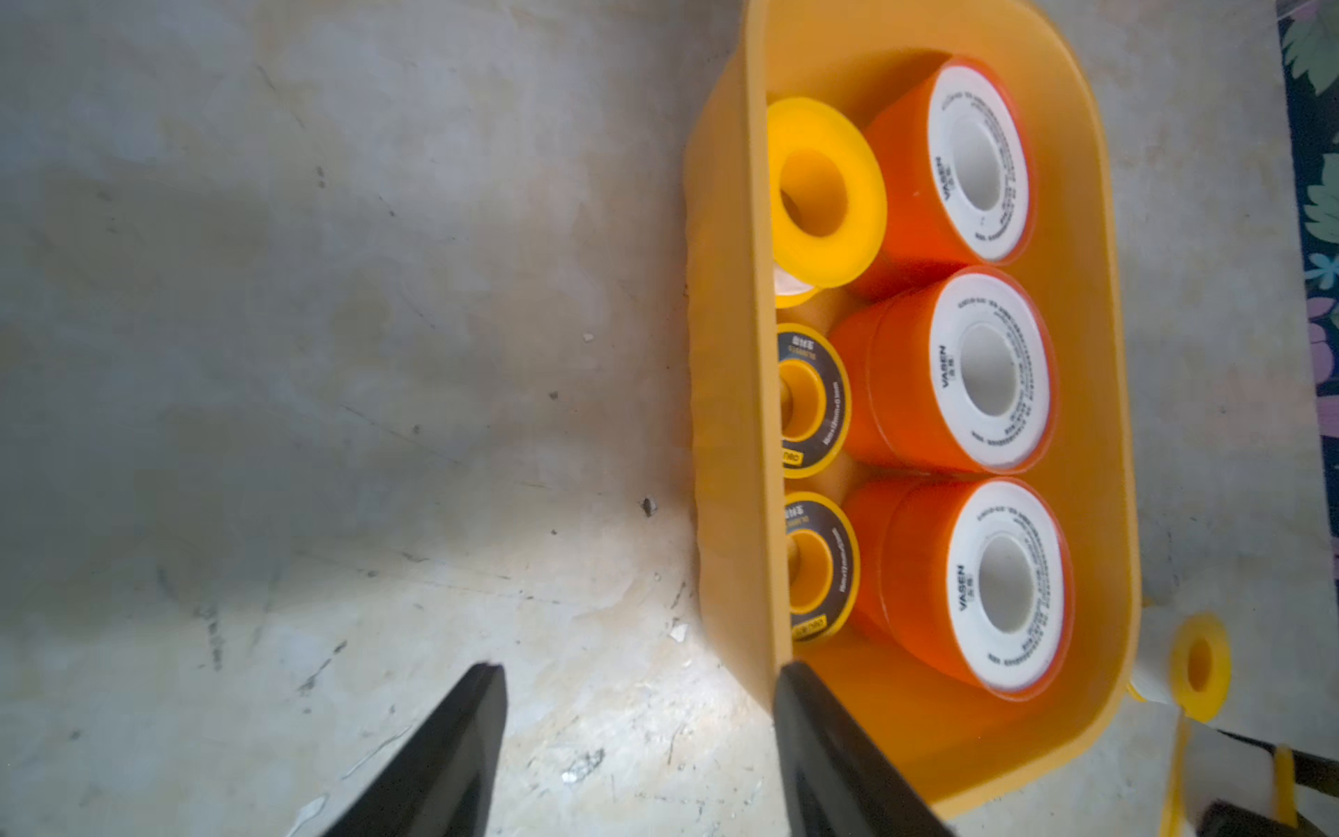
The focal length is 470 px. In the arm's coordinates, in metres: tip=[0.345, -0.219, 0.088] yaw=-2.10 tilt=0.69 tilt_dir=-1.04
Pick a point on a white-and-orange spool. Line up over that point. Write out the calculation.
White-and-orange spool: pixel (946, 137)
Going straight down, the gripper lands at: (572, 600)
Gap right in the image ≈ 0.119 m
Gap up in the image ≈ 0.153 m
Image right, in the arm's axes = (cos(yaw), sin(yaw)) = (cos(-2.10), sin(-2.10)) = (-0.505, -0.863)
Image up, in the arm's axes = (-sin(yaw), cos(yaw)) = (0.863, -0.505)
Move = gap right × image right + gap up × image up = 0.119 × (-0.505, -0.863) + 0.153 × (0.863, -0.505) = (0.072, -0.180) m
Target = tip + move = (0.345, -0.219) + (0.072, -0.180) = (0.417, -0.399) m
Distance to move = √(0.072² + (-0.180)²) = 0.194 m
Lined up to begin with (within 0.02 m)? 0.194 ≥ 0.02, so no
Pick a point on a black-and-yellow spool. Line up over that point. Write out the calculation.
Black-and-yellow spool: pixel (820, 536)
Going straight down, the gripper lands at: (572, 600)
Gap right in the image ≈ 0.089 m
Gap up in the image ≈ 0.020 m
Image right, in the arm's axes = (cos(yaw), sin(yaw)) = (cos(-2.10), sin(-2.10)) = (-0.505, -0.863)
Image up, in the arm's axes = (-sin(yaw), cos(yaw)) = (0.863, -0.505)
Move = gap right × image right + gap up × image up = 0.089 × (-0.505, -0.863) + 0.020 × (0.863, -0.505) = (-0.028, -0.087) m
Target = tip + move = (0.345, -0.219) + (-0.028, -0.087) = (0.317, -0.306) m
Distance to move = √((-0.028)² + (-0.087)²) = 0.091 m
Lined up to begin with (within 0.02 m)? 0.091 ≥ 0.02, so no
